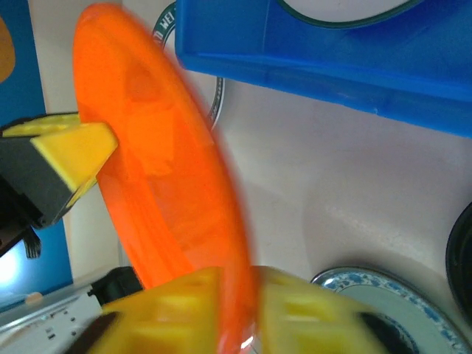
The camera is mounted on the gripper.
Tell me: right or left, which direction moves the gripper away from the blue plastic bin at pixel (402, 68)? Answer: Left.
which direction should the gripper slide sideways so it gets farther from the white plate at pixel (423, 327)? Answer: Left.
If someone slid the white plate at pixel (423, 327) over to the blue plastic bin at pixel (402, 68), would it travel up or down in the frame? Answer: Up.
